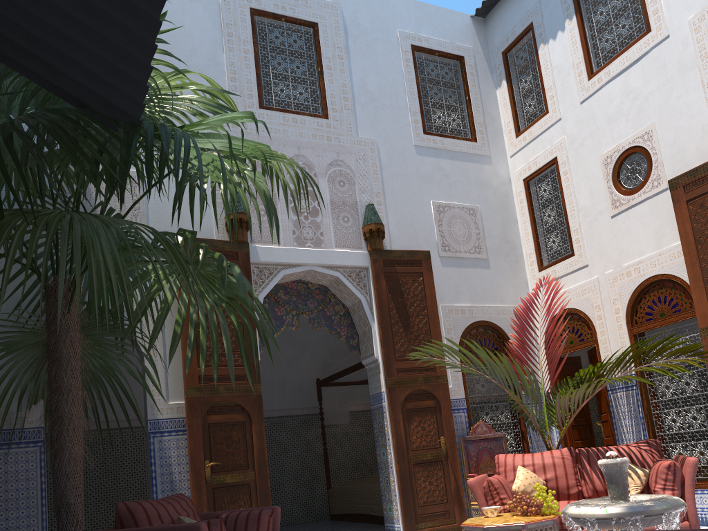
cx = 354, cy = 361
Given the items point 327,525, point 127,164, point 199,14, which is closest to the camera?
point 127,164

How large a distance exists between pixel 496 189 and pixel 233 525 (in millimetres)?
4374

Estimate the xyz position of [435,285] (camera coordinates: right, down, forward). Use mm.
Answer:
(743, -689, 5541)

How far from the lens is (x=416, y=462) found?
197 inches

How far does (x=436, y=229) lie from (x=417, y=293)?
2.51ft

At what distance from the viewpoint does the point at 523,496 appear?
3578 mm

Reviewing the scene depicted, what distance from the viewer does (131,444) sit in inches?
267

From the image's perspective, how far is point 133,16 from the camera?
1879 mm

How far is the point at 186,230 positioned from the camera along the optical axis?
3.08 metres

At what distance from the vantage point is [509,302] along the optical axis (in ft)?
19.3

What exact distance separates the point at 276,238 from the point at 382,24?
2.63 m

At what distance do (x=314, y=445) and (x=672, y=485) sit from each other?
4.79m

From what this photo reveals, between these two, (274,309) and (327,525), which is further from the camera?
(327,525)

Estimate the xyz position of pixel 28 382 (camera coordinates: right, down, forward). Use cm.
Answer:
(-210, 14, 391)

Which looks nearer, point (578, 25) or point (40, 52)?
point (40, 52)

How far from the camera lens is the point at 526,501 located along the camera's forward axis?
3.52m

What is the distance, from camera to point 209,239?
4606 millimetres

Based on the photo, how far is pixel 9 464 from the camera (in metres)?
3.85

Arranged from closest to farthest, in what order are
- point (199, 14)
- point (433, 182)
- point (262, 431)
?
point (262, 431), point (199, 14), point (433, 182)

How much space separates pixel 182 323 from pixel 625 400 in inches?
141

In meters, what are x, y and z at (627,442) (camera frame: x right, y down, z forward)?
(2.26, 0.68, 5.01)

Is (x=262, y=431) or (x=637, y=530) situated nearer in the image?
(x=637, y=530)

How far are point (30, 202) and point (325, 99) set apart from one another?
3909mm
